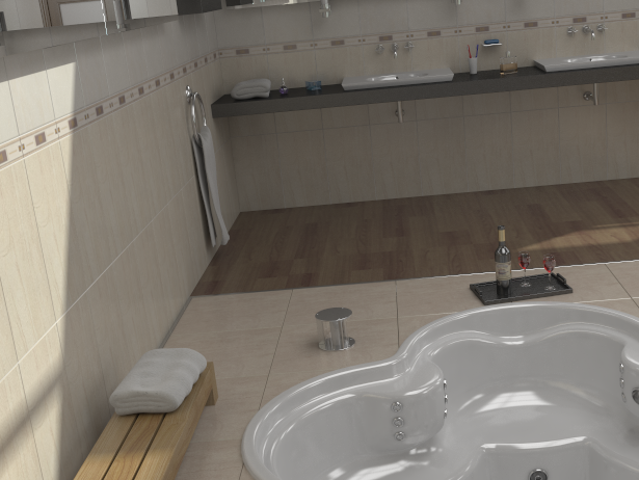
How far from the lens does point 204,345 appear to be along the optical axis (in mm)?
3884

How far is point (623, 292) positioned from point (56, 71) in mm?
2475

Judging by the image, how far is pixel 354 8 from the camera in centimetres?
574

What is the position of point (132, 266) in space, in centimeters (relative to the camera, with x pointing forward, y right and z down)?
(364, -73, 10)

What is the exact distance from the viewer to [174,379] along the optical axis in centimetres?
301

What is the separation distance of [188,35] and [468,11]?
179 cm

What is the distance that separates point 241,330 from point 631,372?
1624 mm

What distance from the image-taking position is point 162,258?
161 inches

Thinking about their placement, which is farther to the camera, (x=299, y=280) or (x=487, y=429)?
(x=299, y=280)

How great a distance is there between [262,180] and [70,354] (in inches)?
129

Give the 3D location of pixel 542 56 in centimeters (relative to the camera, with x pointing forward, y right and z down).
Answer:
(574, 141, -115)

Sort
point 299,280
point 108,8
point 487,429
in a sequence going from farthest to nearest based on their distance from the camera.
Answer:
point 299,280 > point 487,429 > point 108,8

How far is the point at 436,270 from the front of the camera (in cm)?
450

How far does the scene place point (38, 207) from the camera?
9.07 ft

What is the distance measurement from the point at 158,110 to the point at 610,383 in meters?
2.31

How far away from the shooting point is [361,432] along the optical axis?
342cm

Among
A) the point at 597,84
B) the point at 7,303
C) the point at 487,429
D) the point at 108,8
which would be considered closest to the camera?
the point at 7,303

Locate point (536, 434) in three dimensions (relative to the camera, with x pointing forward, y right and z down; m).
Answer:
(3.63, 0.86, 0.78)

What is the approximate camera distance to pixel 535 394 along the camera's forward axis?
387cm

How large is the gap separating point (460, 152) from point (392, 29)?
897 millimetres

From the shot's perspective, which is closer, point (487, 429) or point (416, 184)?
point (487, 429)

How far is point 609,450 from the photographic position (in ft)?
11.3

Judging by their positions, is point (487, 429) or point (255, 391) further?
point (487, 429)
